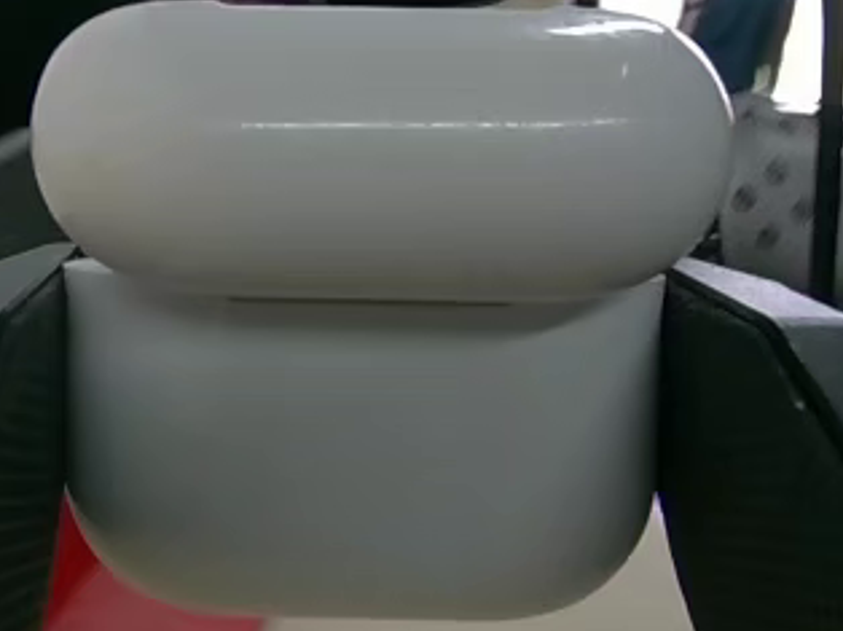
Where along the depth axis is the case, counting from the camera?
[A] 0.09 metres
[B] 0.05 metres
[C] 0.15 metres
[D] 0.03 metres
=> [A]
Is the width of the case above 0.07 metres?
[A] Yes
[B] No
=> [B]
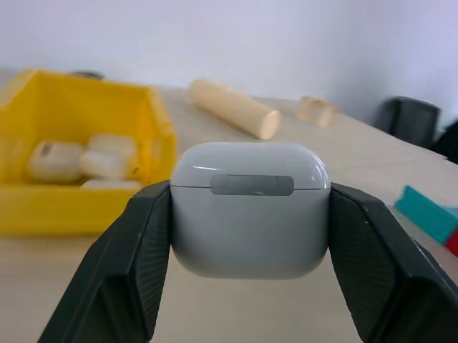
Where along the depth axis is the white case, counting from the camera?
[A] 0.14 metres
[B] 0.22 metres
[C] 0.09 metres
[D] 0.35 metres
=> [C]
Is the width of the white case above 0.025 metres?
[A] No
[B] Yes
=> [B]
